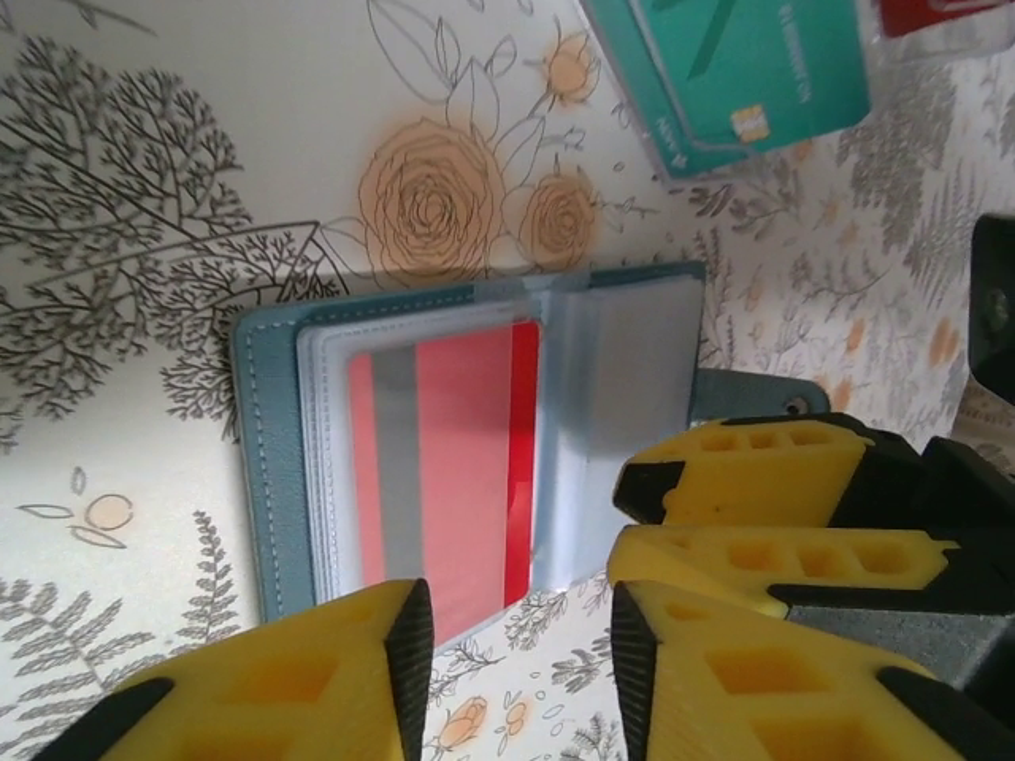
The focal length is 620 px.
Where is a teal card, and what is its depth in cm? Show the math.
Pixel: (731, 80)
Edges: (627, 89), (866, 89)
Span in the image = 866 − 627 = 239 px
Physical span ≈ 6.1 cm
Depth = focal length × physical span ÷ span in the image = 620 × 6.1 ÷ 239 = 15.8 cm
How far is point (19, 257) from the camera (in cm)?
9.6
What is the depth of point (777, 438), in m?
0.17
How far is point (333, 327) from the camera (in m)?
0.12
